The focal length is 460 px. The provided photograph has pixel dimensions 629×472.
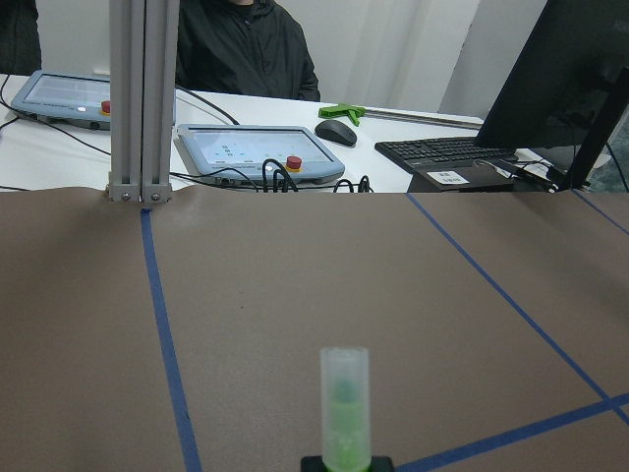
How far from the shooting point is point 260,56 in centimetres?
145.4

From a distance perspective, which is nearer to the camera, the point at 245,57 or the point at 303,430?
the point at 303,430

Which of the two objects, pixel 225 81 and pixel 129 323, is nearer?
pixel 129 323

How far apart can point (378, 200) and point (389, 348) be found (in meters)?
0.30

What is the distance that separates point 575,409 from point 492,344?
0.302 feet

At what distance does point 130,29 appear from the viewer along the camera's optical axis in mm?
429

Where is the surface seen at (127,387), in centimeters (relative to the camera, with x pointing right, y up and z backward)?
(-14.1, -11.3, -34.4)

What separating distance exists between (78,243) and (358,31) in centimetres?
239.3

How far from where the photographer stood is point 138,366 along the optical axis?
36.1 centimetres

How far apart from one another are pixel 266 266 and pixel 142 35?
0.26 m

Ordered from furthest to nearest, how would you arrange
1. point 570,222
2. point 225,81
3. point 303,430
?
point 225,81, point 570,222, point 303,430

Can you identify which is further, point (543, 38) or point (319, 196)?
point (543, 38)

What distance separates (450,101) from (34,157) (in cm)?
193.8

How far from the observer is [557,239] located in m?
0.72

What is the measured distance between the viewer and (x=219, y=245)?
0.51 m

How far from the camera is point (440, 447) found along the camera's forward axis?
0.36m

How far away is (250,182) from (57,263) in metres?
0.43

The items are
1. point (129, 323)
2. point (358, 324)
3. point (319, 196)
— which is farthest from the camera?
point (319, 196)

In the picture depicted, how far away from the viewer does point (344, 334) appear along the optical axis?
0.44m

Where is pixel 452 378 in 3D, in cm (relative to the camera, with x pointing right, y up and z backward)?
(12.9, -13.1, -42.7)

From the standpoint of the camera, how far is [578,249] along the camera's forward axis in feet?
2.32

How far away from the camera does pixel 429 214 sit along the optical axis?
2.260ft

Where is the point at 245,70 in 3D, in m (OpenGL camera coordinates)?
(-0.214, 0.516, -1.405)
